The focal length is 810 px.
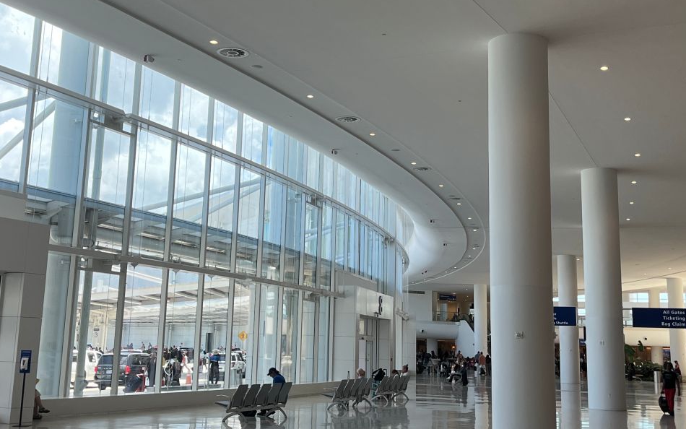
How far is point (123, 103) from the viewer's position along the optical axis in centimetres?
1781

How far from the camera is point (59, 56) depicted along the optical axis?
16.1 metres

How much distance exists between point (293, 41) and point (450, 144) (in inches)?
287

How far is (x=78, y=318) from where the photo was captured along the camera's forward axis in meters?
16.5

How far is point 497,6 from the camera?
11.1 metres

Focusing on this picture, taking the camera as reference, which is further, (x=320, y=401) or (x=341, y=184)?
(x=341, y=184)

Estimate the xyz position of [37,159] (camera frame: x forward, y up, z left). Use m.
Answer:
(15.52, 1.06, 5.94)

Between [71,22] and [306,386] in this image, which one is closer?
[71,22]

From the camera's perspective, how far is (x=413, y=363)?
5363 centimetres

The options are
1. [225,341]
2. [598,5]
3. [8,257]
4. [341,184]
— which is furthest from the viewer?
[341,184]

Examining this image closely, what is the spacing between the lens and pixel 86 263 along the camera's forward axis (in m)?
16.7

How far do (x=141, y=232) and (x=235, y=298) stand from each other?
4.35 m

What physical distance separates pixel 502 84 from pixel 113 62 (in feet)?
30.6

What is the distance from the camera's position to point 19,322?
45.1 feet

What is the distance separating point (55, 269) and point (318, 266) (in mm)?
12101

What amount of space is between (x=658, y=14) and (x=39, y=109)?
443 inches

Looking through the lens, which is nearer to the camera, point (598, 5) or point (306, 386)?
point (598, 5)

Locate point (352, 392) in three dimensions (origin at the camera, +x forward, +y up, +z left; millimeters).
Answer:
(19558, -4225, -202)

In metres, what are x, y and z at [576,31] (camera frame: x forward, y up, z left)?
(12.00, 2.71, -3.45)

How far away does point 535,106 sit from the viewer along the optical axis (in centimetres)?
1190

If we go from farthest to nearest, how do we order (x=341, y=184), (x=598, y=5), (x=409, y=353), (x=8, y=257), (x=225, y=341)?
1. (x=409, y=353)
2. (x=341, y=184)
3. (x=225, y=341)
4. (x=8, y=257)
5. (x=598, y=5)

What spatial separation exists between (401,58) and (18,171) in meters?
7.50

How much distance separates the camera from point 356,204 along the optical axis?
31.6 metres
